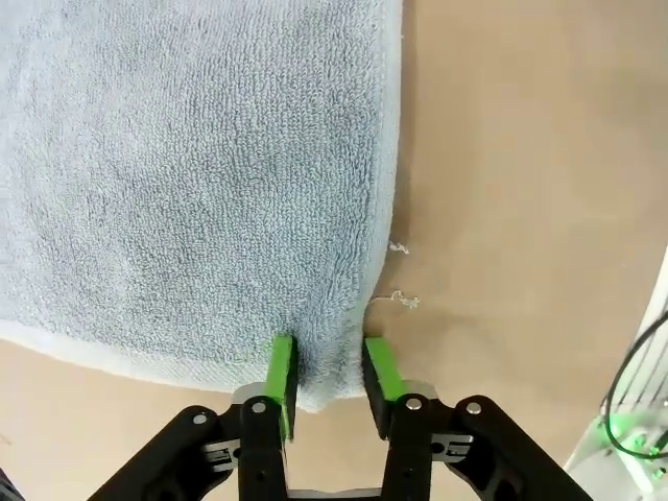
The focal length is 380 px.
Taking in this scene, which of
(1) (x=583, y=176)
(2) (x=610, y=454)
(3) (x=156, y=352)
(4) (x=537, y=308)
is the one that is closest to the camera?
(1) (x=583, y=176)

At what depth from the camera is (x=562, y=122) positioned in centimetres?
11.0

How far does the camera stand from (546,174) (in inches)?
4.63

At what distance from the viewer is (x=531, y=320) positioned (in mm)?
139

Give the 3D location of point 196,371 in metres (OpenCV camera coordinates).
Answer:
(-0.065, 0.055, 0.169)

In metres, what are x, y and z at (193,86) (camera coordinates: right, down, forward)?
(-0.050, -0.062, 0.121)

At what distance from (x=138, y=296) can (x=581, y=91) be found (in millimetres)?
201

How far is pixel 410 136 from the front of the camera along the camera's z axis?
4.72 inches

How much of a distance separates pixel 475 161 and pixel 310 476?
0.18m

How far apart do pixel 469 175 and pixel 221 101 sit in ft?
0.30

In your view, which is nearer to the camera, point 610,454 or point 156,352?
point 156,352

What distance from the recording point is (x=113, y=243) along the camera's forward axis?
149 mm

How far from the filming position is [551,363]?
0.476ft

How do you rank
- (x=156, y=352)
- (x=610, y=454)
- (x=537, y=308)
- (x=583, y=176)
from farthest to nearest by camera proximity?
(x=610, y=454), (x=156, y=352), (x=537, y=308), (x=583, y=176)

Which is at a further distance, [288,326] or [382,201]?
[288,326]

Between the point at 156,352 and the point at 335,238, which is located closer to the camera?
the point at 335,238

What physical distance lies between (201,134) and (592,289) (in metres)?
0.17

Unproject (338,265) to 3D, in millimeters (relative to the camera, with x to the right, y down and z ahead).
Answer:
(3, 3, 140)

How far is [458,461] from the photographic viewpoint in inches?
3.79

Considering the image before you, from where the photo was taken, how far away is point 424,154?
12.2 cm

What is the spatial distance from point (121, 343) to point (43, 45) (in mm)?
154

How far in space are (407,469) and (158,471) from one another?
0.199ft

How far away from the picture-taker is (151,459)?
0.08 meters
